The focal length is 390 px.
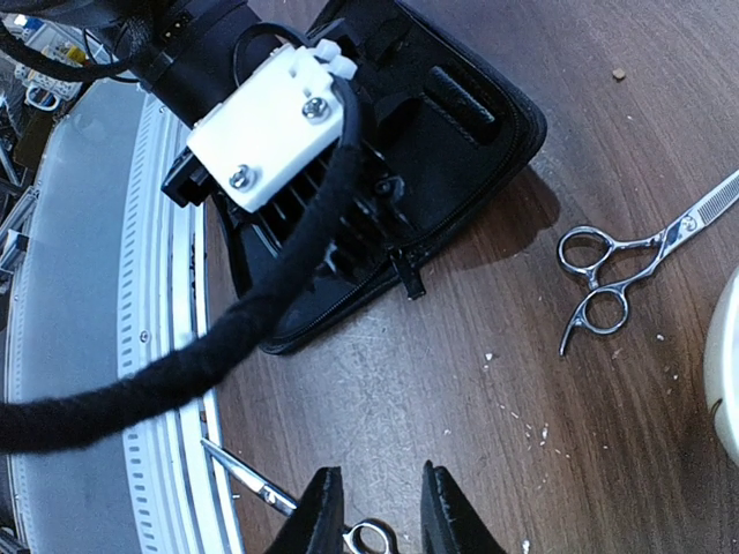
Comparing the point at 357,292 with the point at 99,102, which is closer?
the point at 357,292

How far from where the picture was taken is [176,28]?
112 mm

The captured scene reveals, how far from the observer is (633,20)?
201mm

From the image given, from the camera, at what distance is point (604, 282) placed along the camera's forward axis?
0.18 m

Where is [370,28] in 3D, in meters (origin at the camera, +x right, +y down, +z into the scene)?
(-0.004, -0.170, 0.234)

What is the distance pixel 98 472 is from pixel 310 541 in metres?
0.37

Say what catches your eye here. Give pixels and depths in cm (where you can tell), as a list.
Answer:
- open black case [468, 121]: 19.2 cm
- white bowl [729, 369]

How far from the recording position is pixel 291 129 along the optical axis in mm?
93

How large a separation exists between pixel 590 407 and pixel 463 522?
0.13m

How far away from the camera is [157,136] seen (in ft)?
1.25

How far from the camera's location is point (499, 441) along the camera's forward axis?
0.18 m

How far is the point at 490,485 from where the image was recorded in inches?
6.75

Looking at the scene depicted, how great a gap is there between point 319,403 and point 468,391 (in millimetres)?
87

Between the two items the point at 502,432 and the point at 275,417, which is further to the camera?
the point at 275,417

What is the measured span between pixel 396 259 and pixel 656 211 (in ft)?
0.49

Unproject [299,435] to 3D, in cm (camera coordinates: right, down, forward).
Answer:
(-4.5, 9.7, 21.9)

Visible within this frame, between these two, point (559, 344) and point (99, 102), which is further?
point (99, 102)

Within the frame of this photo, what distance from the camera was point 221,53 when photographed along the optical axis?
0.12 metres
